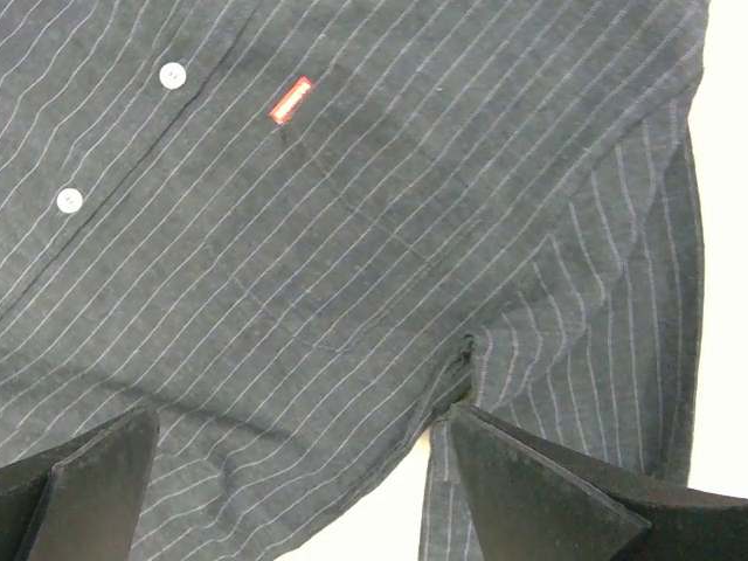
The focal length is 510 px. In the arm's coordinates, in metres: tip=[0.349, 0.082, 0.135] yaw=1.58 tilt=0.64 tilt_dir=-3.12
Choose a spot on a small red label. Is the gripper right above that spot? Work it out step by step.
Small red label: pixel (291, 101)
Where the gripper would land: (304, 335)
Gap right in the picture ~ -0.006 m
Gap up in the picture ~ 0.117 m
Picture right, in the arm's axes = (cos(yaw), sin(yaw)) = (cos(1.58), sin(1.58)) = (-0.009, 1.000)
Picture up, in the arm's axes = (-sin(yaw), cos(yaw)) = (-1.000, -0.009)
Move = gap right * picture right + gap up * picture up = -0.006 * (-0.009, 1.000) + 0.117 * (-1.000, -0.009) = (-0.117, -0.007) m
New position = tip + move = (0.349, 0.082) + (-0.117, -0.007) = (0.232, 0.075) m
Length of the move = sqrt((-0.117)**2 + (-0.007)**2) = 0.117 m
Lined up (within 0.02 m)? 0.117 >= 0.02, so no
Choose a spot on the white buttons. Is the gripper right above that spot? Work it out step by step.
White buttons: pixel (70, 200)
Where the gripper would land: (304, 335)
Gap right in the picture ~ -0.118 m
Gap up in the picture ~ 0.069 m
Picture right, in the arm's axes = (cos(yaw), sin(yaw)) = (cos(1.58), sin(1.58)) = (-0.009, 1.000)
Picture up, in the arm's axes = (-sin(yaw), cos(yaw)) = (-1.000, -0.009)
Move = gap right * picture right + gap up * picture up = -0.118 * (-0.009, 1.000) + 0.069 * (-1.000, -0.009) = (-0.068, -0.119) m
New position = tip + move = (0.349, 0.082) + (-0.068, -0.119) = (0.281, -0.037) m
Length of the move = sqrt((-0.068)**2 + (-0.119)**2) = 0.137 m
Lined up (within 0.02 m)? 0.137 >= 0.02, so no
